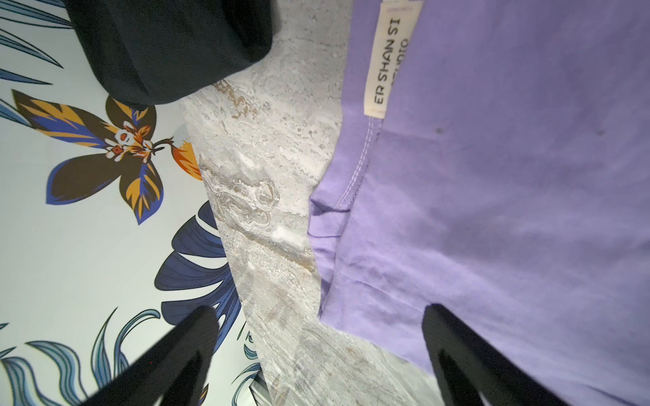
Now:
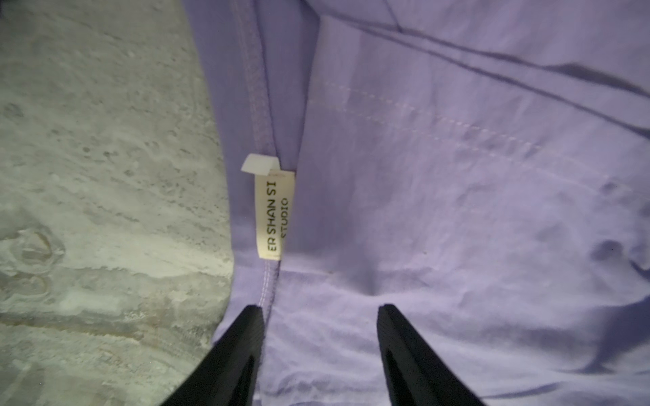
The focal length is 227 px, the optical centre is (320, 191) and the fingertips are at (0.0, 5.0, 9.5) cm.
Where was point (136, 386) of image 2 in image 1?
[305, 305]
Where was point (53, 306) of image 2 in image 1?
[269, 233]
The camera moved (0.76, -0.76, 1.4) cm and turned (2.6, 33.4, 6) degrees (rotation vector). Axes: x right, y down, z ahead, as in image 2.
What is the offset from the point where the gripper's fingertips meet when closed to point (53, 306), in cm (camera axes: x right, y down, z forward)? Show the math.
In image 1: (269, 233)
Lens distortion: small
With the camera's turn undone = (269, 233) rotated by (-2.6, -33.4, -6) degrees = (91, 279)
Parallax in x = 91 − 53 = 38 px
Pixels from centre = 91 − 320 = -229 px
Depth = (focal length × move right − pixels from centre × move ahead) ÷ parallax = (227 × 0.76 − (-229) × 1.4) ÷ 38 = (172.52 − (-320.6)) ÷ 38 = 493.12 ÷ 38 = 13.0 cm
Right of the camera ≈ -15.3 cm
Down from the camera ≈ 6.2 cm
Offset = (right, down, depth) − fingertips = (-15.3, 6.2, 13.0) − (0.0, 5.0, 9.5) = (-15.3, 1.2, 3.5) cm
Would the fingertips close on that exact spot? no
